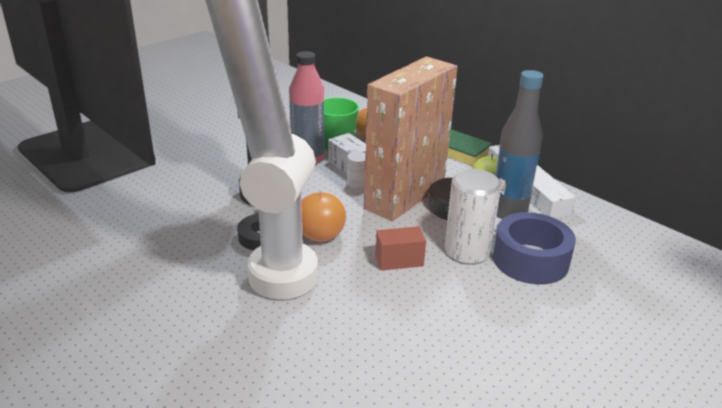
How much farther from the camera is the sponge at pixel (467,148) than the surface at (524,317) (cm)? 33.6 centimetres
How much farther from the camera is the box at pixel (407,135) than the surface at (121,386) (cm)? 23.1 centimetres
How much farther from the camera is the surface at (454,42) than the surface at (355,268) (cm)? 62.8 centimetres
How much farther from the camera is the surface at (317,183) than the surface at (534,87) (cm)? 18.6 centimetres
how far apart the sponge at pixel (467,148) and the surface at (524,317)
Use cm. 41.6 centimetres
From this vantage point, how far off is the bottle at pixel (520,149) (cm)? 100.1 centimetres
How far back from the lens is the surface at (497,1) (cm)? 146.3 centimetres
Checking: how far is the surface at (355,268) from the surface at (497,1) (cm)? 78.6 centimetres
